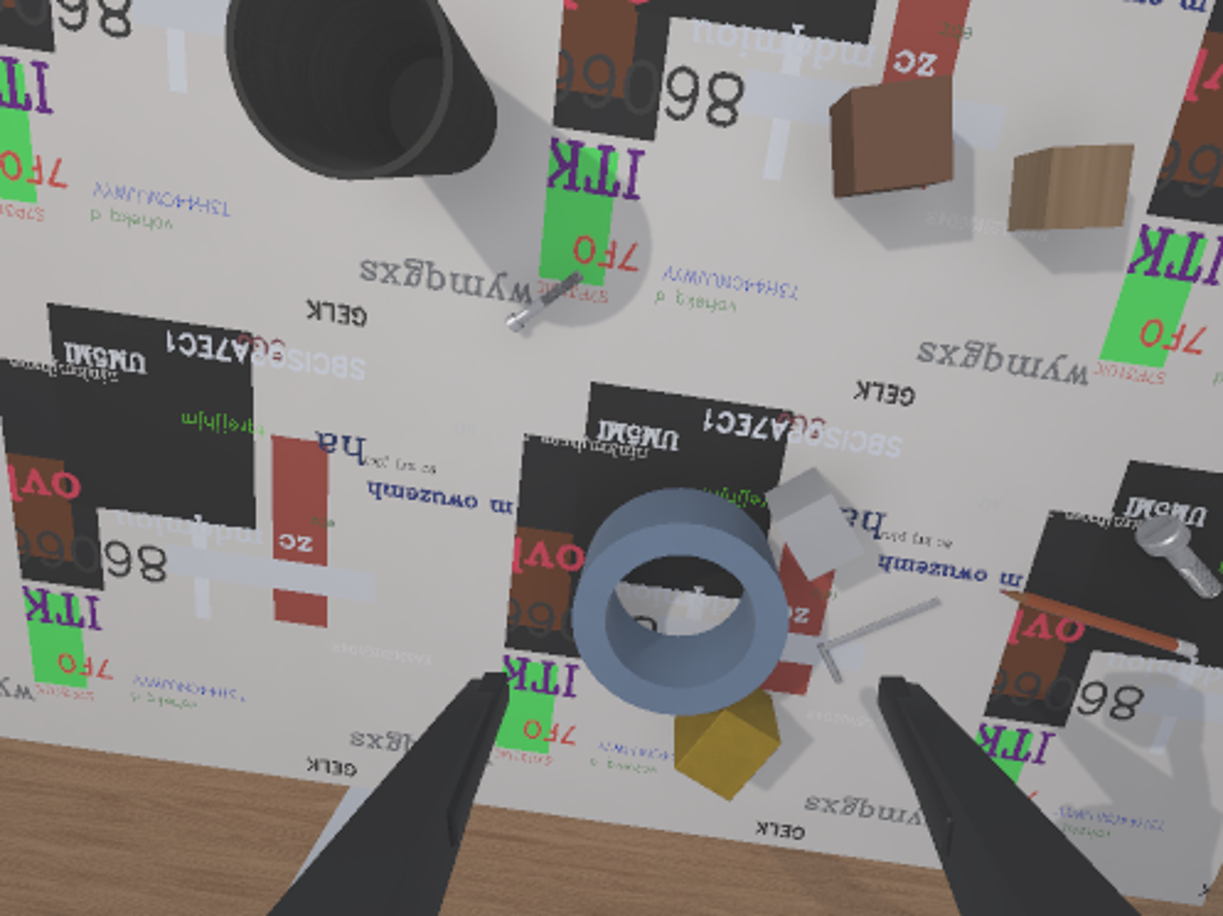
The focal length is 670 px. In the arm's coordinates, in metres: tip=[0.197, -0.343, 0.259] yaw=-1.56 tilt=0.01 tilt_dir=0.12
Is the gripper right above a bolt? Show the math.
Bolt: pixel (542, 301)
Spot straight below the gripper: (682, 421)
Offset right in the image ≈ -0.070 m
Offset up in the image ≈ 0.065 m
Image right, in the arm's axes = (cos(yaw), sin(yaw)) = (cos(-1.56), sin(-1.56)) = (0.011, -1.000)
Image up, in the arm's axes = (-sin(yaw), cos(yaw)) = (1.000, 0.011)
Move = offset right × image right + offset up × image up = -0.070 × (0.011, -1.000) + 0.065 × (1.000, 0.011) = (0.064, 0.071) m
New position = tip + move = (0.197, -0.343) + (0.064, 0.071) = (0.261, -0.272) m
Distance to move = √(0.064² + 0.071²) = 0.096 m
Lined up (within 0.02 m)? 0.096 ≥ 0.02, so no
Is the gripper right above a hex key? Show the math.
Hex key: pixel (867, 629)
Spot straight below the gripper: (682, 421)
Offset right in the image ≈ 0.107 m
Offset up in the image ≈ -0.123 m
Image right, in the arm's axes = (cos(yaw), sin(yaw)) = (cos(-1.56), sin(-1.56)) = (0.011, -1.000)
Image up, in the arm's axes = (-sin(yaw), cos(yaw)) = (1.000, 0.011)
Move = offset right × image right + offset up × image up = 0.107 × (0.011, -1.000) + (-0.123) × (1.000, 0.011) = (-0.122, -0.108) m
New position = tip + move = (0.197, -0.343) + (-0.122, -0.108) = (0.075, -0.451) m
Distance to move = √((-0.122)² + (-0.108)²) = 0.163 m
Lined up (within 0.02 m)? 0.163 ≥ 0.02, so no
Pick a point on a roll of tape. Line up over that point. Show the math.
Roll of tape: pixel (680, 658)
Spot straight below the gripper: (682, 421)
Offset right in the image ≈ -0.001 m
Offset up in the image ≈ -0.130 m
Image right, in the arm's axes = (cos(yaw), sin(yaw)) = (cos(-1.56), sin(-1.56)) = (0.011, -1.000)
Image up, in the arm's axes = (-sin(yaw), cos(yaw)) = (1.000, 0.011)
Move = offset right × image right + offset up × image up = -0.001 × (0.011, -1.000) + (-0.130) × (1.000, 0.011) = (-0.130, 0.000) m
New position = tip + move = (0.197, -0.343) + (-0.130, 0.000) = (0.067, -0.343) m
Distance to move = √((-0.130)² + 0.000²) = 0.130 m
Lined up before the move (within 0.02 m)? 0.130 ≥ 0.02, so no
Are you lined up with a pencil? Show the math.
Pencil: pixel (1103, 621)
Spot straight below the gripper: (682, 421)
Offset right in the image ≈ 0.236 m
Offset up in the image ≈ -0.116 m
Image right, in the arm's axes = (cos(yaw), sin(yaw)) = (cos(-1.56), sin(-1.56)) = (0.011, -1.000)
Image up, in the arm's axes = (-sin(yaw), cos(yaw)) = (1.000, 0.011)
Move = offset right × image right + offset up × image up = 0.236 × (0.011, -1.000) + (-0.116) × (1.000, 0.011) = (-0.113, -0.237) m
New position = tip + move = (0.197, -0.343) + (-0.113, -0.237) = (0.084, -0.580) m
Distance to move = √((-0.113)² + (-0.237)²) = 0.263 m
Lined up (within 0.02 m)? 0.263 ≥ 0.02, so no
